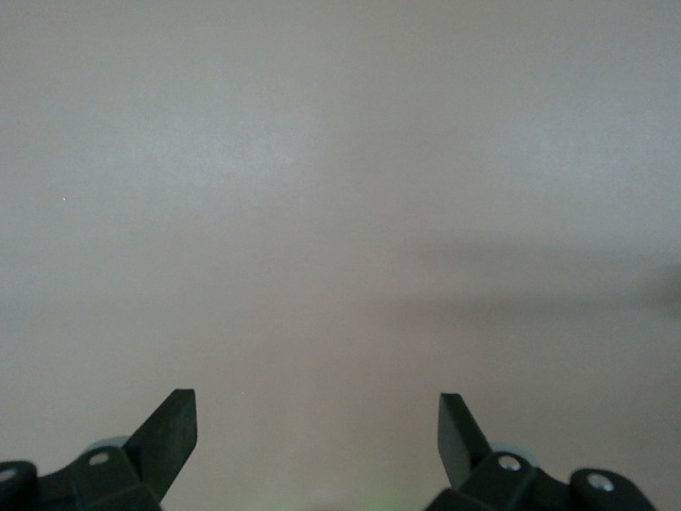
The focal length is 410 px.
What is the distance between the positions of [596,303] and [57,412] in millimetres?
855

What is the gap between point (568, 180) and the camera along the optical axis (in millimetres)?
584

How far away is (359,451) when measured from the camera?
2.153ft

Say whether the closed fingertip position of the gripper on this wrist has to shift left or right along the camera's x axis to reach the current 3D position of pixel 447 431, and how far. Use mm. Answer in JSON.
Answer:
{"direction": "right", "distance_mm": 46}

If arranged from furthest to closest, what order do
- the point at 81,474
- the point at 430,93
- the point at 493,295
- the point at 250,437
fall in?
the point at 250,437 > the point at 493,295 > the point at 430,93 > the point at 81,474

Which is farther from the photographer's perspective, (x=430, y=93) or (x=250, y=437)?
(x=250, y=437)

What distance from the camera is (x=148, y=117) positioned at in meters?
0.576

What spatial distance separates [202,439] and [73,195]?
421 millimetres

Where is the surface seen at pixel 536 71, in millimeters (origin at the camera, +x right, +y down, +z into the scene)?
(265, -258, 561)

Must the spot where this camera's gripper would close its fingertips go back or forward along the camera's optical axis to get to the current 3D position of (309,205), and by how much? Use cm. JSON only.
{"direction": "forward", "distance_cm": 43.1}

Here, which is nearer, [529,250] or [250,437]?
[529,250]

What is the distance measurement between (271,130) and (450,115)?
0.250 meters

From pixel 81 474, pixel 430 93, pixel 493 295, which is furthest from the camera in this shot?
pixel 493 295

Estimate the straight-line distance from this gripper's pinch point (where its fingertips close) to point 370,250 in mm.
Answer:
449

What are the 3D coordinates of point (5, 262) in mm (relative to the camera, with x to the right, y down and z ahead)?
(-507, 4, 614)

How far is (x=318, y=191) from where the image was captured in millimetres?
591

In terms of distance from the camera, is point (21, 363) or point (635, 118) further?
point (21, 363)

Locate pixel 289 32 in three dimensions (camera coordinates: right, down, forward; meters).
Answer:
(-0.073, -0.309, 0.556)

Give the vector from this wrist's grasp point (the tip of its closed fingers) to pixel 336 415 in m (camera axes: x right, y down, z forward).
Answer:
(-0.001, 0.182, 0.483)

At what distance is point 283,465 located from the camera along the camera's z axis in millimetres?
663

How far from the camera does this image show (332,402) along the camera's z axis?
0.643 m

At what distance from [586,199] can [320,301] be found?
1.353 feet

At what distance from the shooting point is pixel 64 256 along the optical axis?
24.05 inches

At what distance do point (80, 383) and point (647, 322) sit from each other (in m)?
0.879

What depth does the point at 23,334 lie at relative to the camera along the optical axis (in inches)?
24.89

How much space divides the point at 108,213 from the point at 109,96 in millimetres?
164

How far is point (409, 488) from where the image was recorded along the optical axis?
26.19 inches
